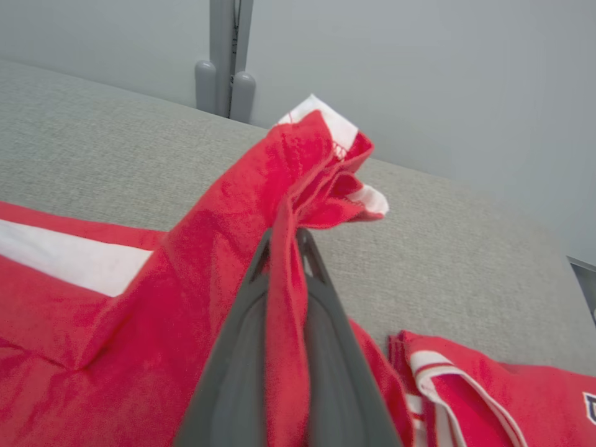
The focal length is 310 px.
> Depth to the thin garment near x=80, y=298, please.
A. 33.9 centimeters
B. 15.8 centimeters
B
> Depth to the spot at pixel x=526, y=251, please.
A. 30.1 centimeters
B. 53.3 centimeters
A
> Depth to the spot at pixel x=15, y=418, please.
A. 25.5 centimeters
B. 11.8 centimeters
B
> Depth to the spot at pixel x=252, y=33, please.
A. 33.0 centimeters
B. 16.6 centimeters
C. 23.4 centimeters
D. 46.7 centimeters
D
> Depth to the spot at pixel x=45, y=422, please.
A. 12.0 centimeters
B. 5.5 centimeters
C. 26.0 centimeters
A
> Depth to the spot at pixel x=560, y=56, please.
A. 198.7 centimeters
B. 18.8 centimeters
C. 41.3 centimeters
D. 90.5 centimeters
C
> Checking: how far is the spot at pixel x=591, y=385 from my camera right now?
A. 21.6 centimeters
B. 46.9 centimeters
C. 220.7 centimeters
D. 101.8 centimeters
A
